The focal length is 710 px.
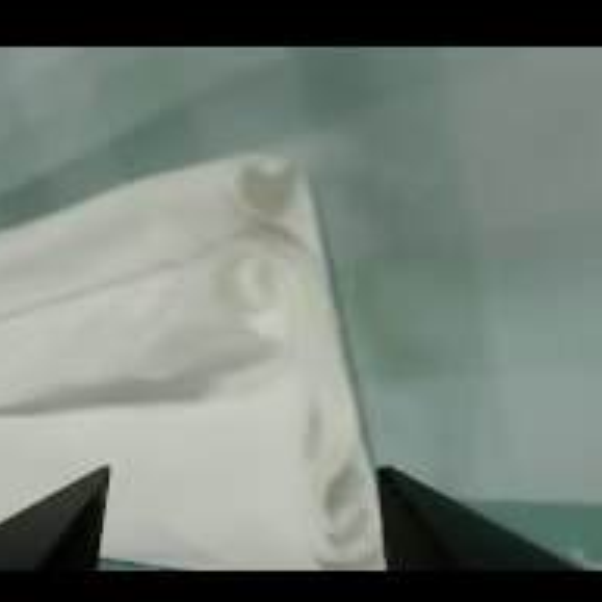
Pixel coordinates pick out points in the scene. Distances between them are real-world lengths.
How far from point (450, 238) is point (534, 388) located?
0.152ft

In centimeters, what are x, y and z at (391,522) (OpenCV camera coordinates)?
(2.3, 5.7, 18.3)

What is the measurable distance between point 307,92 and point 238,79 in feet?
0.081

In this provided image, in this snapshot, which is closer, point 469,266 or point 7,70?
point 469,266

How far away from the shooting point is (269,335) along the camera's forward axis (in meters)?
0.246

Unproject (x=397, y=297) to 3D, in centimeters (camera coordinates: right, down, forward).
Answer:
(2.8, -0.1, 21.4)

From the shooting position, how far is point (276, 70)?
8.34 inches

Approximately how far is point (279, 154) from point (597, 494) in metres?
0.132

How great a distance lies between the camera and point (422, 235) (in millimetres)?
204

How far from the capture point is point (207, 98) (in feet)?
0.749

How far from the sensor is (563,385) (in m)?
0.195

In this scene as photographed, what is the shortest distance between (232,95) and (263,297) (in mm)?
66

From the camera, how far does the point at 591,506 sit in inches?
7.93

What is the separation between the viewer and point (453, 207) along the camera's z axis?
196 millimetres

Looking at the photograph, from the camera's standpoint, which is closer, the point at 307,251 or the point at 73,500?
the point at 73,500

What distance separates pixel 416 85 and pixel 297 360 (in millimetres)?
96

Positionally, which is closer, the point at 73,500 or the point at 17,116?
the point at 73,500

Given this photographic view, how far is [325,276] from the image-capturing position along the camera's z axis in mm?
226

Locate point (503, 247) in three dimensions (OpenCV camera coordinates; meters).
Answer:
(0.052, -0.014, 0.192)

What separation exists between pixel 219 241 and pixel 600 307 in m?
0.120

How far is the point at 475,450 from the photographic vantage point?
0.709ft
